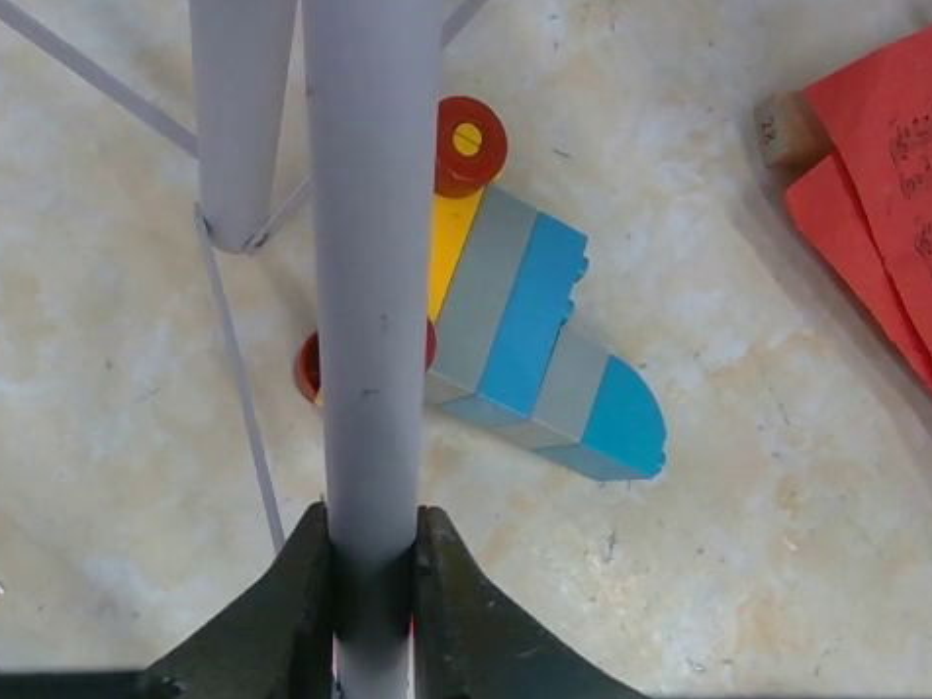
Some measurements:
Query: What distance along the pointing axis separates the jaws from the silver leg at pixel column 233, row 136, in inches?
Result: 3.7
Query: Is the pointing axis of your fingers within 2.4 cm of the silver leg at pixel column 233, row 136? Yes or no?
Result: No.
